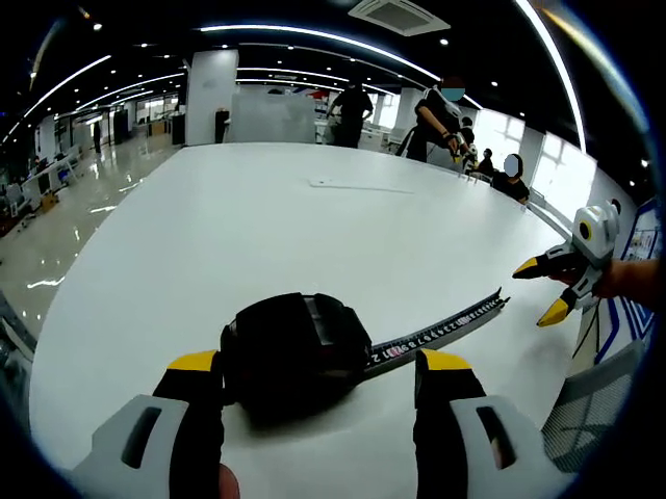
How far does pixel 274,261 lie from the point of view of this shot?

around 25.4 centimetres

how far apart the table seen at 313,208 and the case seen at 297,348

around 32.5 centimetres

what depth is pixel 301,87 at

around 472.9 centimetres

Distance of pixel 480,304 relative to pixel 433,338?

around 10.7 centimetres

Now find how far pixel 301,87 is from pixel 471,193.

around 591.7 centimetres

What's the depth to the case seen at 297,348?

around 8.7 centimetres

